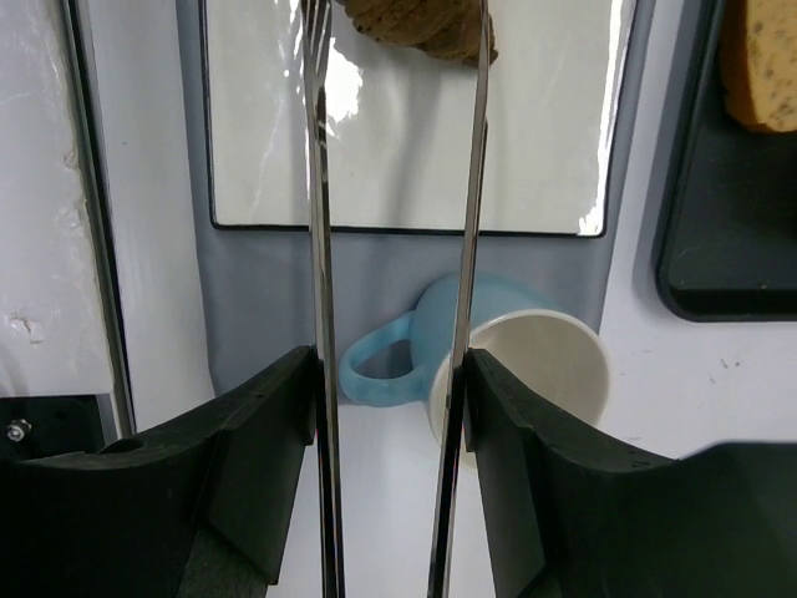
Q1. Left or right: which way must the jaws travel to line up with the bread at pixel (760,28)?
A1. right

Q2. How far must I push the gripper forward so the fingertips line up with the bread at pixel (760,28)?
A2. 0.195 metres

